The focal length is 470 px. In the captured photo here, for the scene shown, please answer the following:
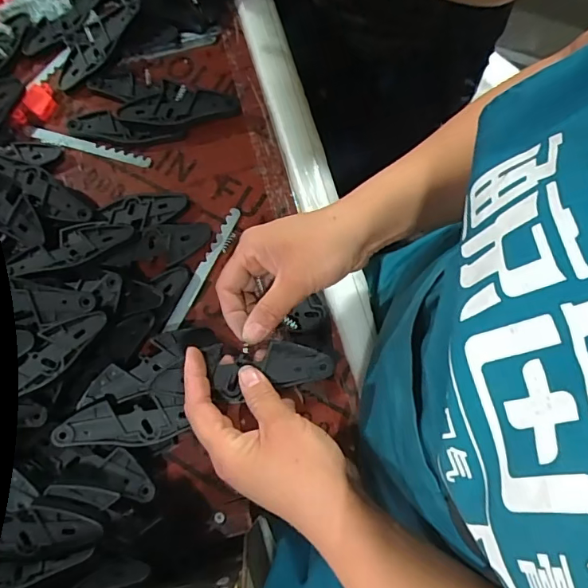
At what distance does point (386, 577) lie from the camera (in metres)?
0.251

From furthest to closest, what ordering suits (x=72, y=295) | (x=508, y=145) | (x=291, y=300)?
(x=72, y=295) → (x=291, y=300) → (x=508, y=145)

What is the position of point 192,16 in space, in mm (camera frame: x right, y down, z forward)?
(-120, -327, 550)

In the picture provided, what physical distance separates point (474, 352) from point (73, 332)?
0.325 metres

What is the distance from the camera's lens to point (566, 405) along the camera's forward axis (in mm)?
167

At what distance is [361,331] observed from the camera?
1.416ft

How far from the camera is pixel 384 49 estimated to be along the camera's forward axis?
65.7cm

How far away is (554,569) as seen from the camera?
0.501 ft

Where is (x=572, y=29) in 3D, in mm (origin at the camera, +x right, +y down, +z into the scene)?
(817, -775, 1370)

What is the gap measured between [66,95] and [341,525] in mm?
528

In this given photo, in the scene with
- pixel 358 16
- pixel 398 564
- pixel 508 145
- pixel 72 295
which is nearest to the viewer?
pixel 508 145

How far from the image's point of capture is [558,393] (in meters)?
0.170

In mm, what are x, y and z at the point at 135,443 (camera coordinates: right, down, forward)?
(-131, 124, 387)

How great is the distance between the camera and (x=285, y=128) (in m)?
0.500

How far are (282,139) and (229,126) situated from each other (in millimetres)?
62

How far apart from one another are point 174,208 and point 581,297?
39.3cm

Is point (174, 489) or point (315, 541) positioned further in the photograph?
point (174, 489)

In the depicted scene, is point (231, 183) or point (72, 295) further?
point (231, 183)

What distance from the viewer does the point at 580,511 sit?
0.495ft

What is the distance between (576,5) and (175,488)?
1.516 meters

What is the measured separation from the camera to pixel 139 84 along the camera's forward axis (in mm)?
534

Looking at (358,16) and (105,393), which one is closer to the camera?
(105,393)

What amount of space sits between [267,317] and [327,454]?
102mm
